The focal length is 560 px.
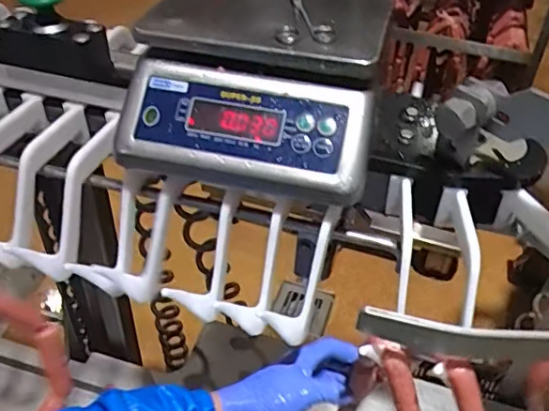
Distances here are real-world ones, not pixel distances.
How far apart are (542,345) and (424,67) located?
134.3 centimetres

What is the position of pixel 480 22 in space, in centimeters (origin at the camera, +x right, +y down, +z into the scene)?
(76.2, -67.8, 202.1)

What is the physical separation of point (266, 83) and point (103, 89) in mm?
221

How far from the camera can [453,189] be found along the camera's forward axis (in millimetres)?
532

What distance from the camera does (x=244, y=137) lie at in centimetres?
48.5

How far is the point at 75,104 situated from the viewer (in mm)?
605

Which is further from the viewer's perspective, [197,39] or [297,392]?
[297,392]

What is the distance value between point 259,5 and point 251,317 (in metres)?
0.296

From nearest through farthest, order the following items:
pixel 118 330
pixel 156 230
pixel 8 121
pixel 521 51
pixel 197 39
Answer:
pixel 197 39 → pixel 156 230 → pixel 8 121 → pixel 118 330 → pixel 521 51

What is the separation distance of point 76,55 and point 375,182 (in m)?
0.357

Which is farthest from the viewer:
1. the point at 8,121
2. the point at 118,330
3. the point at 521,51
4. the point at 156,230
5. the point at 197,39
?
the point at 521,51

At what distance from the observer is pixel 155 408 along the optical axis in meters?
0.487

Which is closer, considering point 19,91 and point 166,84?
point 166,84

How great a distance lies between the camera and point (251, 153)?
0.477m

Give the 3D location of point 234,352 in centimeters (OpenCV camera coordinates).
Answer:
(-7.4, 27.0, 103.2)

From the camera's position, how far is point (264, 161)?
0.477m

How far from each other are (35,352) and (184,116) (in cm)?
69.1

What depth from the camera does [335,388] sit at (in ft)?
1.794

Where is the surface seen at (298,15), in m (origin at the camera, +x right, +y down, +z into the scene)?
(0.023, -0.181, 0.525)

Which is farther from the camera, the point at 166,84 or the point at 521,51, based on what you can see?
the point at 521,51

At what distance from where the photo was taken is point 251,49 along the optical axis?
1.567 ft

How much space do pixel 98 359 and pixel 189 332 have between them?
21.0cm

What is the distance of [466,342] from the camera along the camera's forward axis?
0.459 metres
